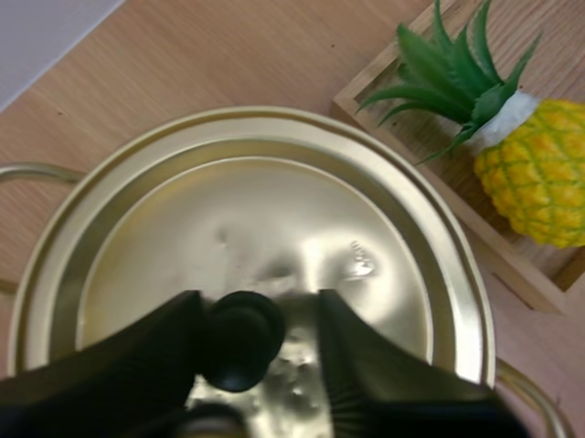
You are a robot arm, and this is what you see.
Is the camera closer to the black knob at [239, 340] than to the spot at [338, 234]? Answer yes or no.

yes

Quick one: the spot at [291, 422] or the spot at [15, 112], which is farther out from the camera?

spot at [15, 112]

Find the depth of the spot at [218, 77]. [inches] Number only.

8.6

For this image, determine the depth of the spot at [207, 220]. [inches] Number only.

5.3

